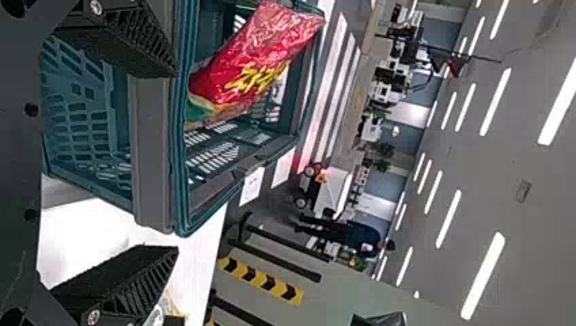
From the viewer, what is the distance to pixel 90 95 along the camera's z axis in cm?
23.1

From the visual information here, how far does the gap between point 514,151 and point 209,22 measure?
4.820 m

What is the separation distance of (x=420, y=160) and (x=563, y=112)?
9140 millimetres

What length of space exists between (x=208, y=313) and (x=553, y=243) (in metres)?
3.173

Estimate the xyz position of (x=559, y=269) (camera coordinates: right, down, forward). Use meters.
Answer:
(2.292, 0.916, 2.476)

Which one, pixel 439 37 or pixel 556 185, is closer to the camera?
pixel 556 185

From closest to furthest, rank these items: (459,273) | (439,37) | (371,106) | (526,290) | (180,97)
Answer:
1. (180,97)
2. (526,290)
3. (459,273)
4. (371,106)
5. (439,37)

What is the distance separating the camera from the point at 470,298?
379.6 cm

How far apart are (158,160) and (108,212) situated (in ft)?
0.689

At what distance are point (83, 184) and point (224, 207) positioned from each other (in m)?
0.413

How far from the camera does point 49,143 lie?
26.7 centimetres

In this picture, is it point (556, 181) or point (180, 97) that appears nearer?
point (180, 97)

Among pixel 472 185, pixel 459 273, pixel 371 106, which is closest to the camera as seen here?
pixel 459 273

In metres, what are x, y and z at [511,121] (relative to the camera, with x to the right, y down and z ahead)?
(3.415, -0.613, 4.463)

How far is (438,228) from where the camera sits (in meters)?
6.516

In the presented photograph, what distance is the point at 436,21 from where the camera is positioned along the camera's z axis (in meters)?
12.663

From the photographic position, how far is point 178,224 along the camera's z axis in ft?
0.763

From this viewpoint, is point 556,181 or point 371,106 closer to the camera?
point 556,181

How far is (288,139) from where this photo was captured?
18.49 inches

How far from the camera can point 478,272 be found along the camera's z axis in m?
3.804

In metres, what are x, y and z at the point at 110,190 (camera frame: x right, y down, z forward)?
(-0.151, 0.025, 0.250)

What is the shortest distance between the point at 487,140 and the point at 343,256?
6163 mm

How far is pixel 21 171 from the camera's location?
0.116 meters
